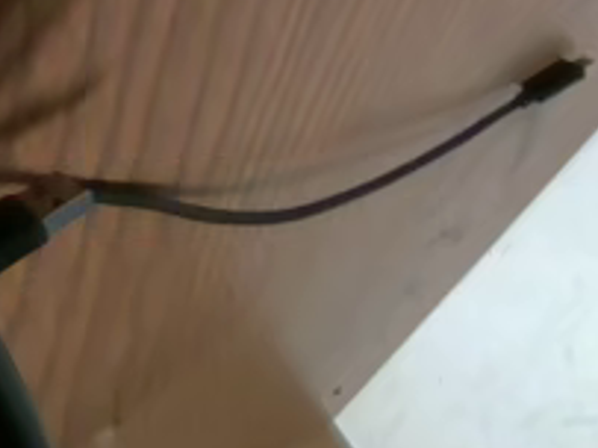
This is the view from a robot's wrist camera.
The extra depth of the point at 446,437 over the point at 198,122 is 630 mm.
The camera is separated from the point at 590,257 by 629 mm.
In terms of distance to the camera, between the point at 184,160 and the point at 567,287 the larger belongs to the point at 567,287.
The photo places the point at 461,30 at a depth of 315 mm.
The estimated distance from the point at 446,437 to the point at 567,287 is 272 mm.
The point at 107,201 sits 260 mm from the camera.
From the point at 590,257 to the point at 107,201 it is 432 mm.
